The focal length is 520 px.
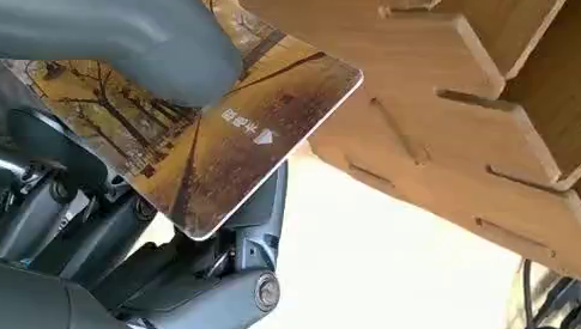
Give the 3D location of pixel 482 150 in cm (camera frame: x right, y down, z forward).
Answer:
(4.9, -0.4, 14.2)

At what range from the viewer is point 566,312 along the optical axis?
42.9 centimetres

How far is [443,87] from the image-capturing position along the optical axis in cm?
13.6

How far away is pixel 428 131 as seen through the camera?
6.15 inches

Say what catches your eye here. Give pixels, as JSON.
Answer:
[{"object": "card", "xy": [203, 145]}]

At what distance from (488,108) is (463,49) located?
0.016 m

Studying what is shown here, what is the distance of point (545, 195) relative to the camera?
0.134 meters

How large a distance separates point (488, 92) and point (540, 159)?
20mm

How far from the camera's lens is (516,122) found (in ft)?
0.404

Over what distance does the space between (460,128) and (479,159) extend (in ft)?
0.036

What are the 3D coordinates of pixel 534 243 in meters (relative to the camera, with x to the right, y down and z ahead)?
(0.069, 0.023, 0.156)

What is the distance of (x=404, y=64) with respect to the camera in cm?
14.2

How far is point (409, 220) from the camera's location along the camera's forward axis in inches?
11.27

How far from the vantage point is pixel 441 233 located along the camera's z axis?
1.001 ft
